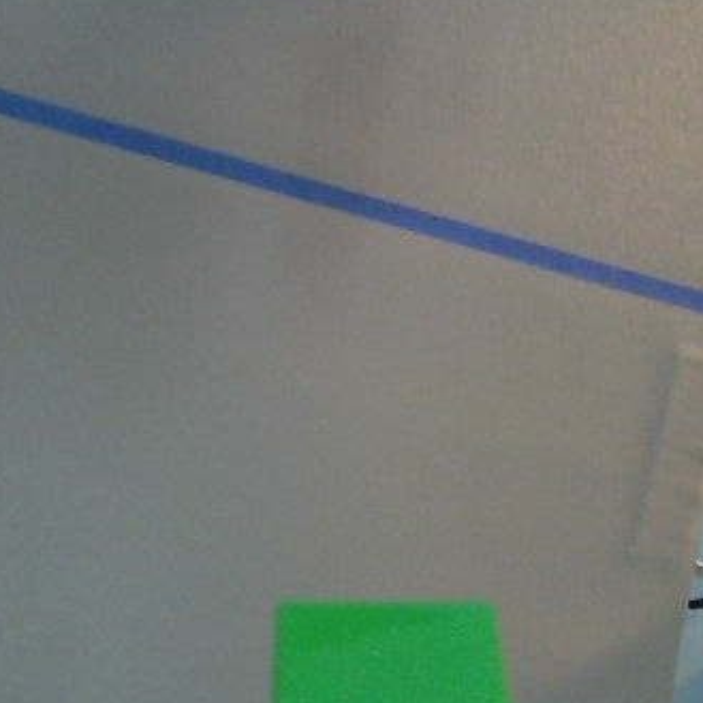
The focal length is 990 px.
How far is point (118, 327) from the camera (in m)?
0.408
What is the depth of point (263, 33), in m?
0.424
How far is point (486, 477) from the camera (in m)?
0.445
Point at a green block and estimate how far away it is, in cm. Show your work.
Pixel: (389, 691)
Edge pixels: (274, 697), (507, 697)
Size in the image = 507 - 274 = 233 px
Real size ≈ 3.3 cm
Distance = focal length · real size / size in the image = 990 · 3.3 / 233 = 14.0 cm
